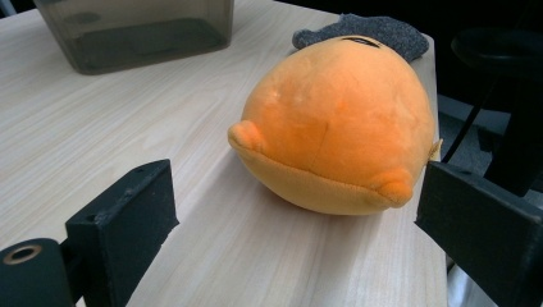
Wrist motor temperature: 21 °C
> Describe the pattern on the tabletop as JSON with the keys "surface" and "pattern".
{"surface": "tabletop", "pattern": "wood grain"}
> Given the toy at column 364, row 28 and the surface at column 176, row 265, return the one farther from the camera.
Depth comparison of the toy at column 364, row 28 and the surface at column 176, row 265: the farther is the toy at column 364, row 28.
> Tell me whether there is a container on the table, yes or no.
Yes, there is one.
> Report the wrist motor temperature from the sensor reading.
21 °C
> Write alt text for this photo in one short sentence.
An orange plush toy lies on a light wooden table between two black gripper fingers.
